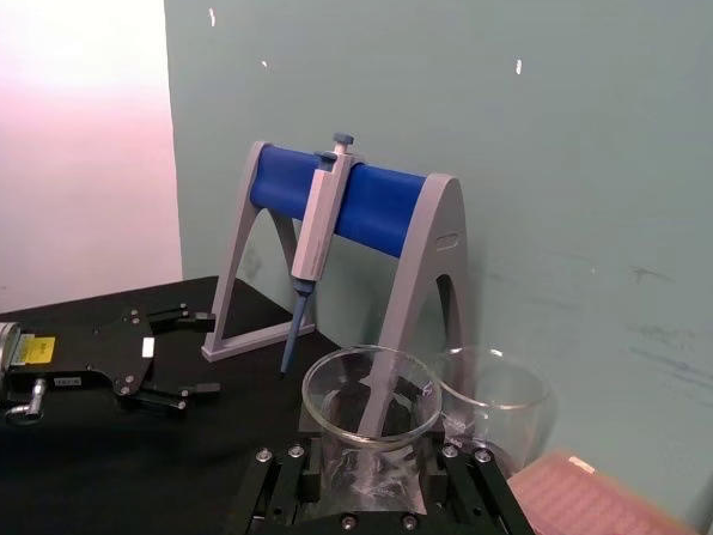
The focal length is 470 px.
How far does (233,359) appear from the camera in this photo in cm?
60.5

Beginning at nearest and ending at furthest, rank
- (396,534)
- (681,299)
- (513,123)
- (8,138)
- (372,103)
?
(396,534), (681,299), (513,123), (372,103), (8,138)

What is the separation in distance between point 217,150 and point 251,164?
1.177 ft

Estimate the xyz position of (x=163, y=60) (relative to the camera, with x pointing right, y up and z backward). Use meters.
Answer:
(-0.401, 0.430, -0.962)

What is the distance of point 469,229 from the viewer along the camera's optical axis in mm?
461

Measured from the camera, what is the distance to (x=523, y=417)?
356 mm

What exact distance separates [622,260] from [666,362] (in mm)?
79

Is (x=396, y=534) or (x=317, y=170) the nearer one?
(x=396, y=534)

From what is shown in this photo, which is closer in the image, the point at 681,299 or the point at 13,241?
the point at 681,299

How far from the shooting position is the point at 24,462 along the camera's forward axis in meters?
0.41

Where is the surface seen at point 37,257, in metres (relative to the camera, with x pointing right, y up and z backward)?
(-0.654, 0.020, -0.947)

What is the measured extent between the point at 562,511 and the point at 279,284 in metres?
0.54

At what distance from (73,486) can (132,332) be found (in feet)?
0.47

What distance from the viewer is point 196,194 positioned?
981 mm

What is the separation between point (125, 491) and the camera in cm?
39.0

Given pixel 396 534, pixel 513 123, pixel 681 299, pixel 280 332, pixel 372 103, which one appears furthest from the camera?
pixel 280 332

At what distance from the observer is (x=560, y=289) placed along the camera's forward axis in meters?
0.40

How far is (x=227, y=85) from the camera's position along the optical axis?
0.80 meters

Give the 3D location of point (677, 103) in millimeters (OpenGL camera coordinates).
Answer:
(212, 108, -311)

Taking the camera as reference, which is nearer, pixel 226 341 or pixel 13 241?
pixel 226 341

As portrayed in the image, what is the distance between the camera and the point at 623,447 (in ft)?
1.24

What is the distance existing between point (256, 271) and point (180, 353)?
251 mm

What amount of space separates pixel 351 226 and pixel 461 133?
0.14m
